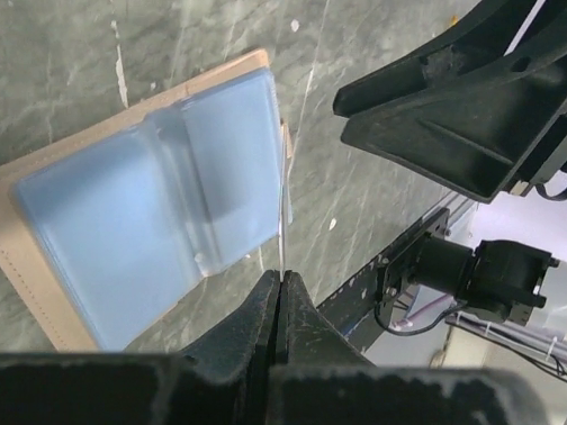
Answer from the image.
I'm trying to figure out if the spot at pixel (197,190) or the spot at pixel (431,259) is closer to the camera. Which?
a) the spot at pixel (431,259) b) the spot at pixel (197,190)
b
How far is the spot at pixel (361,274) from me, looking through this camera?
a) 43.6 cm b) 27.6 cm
a
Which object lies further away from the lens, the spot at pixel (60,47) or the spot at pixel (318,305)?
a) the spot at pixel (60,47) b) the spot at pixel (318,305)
b
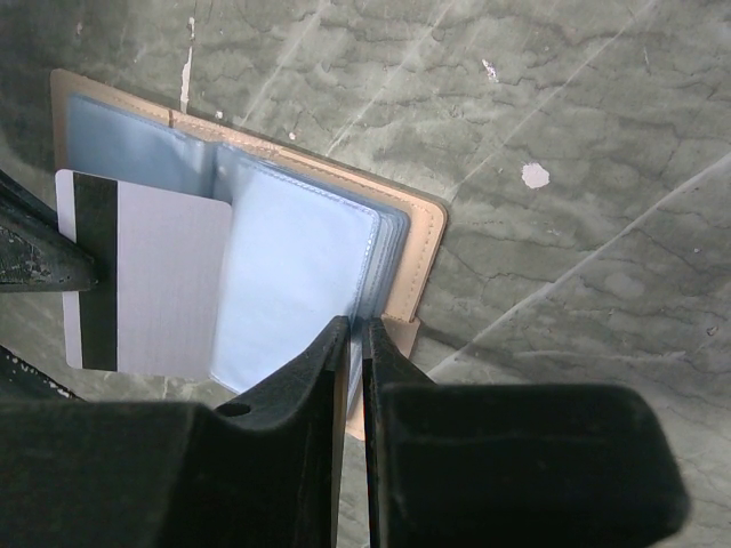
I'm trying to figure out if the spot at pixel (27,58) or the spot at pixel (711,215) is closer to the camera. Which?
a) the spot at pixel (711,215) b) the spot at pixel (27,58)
a
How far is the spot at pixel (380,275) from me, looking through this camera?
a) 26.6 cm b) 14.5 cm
b
